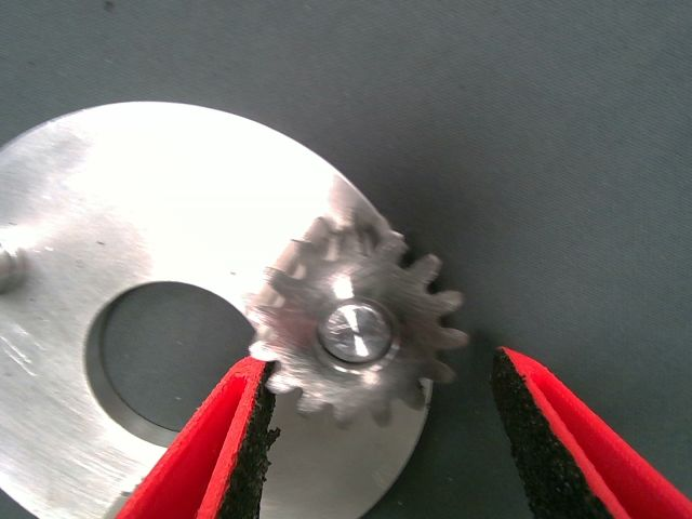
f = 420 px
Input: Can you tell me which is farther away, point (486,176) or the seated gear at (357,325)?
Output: point (486,176)
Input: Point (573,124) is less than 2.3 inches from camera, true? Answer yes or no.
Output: No
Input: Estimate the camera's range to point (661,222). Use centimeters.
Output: 10.8
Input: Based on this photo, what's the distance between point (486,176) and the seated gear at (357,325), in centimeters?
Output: 5.3
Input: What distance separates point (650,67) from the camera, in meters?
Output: 0.099
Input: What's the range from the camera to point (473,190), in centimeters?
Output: 10.6
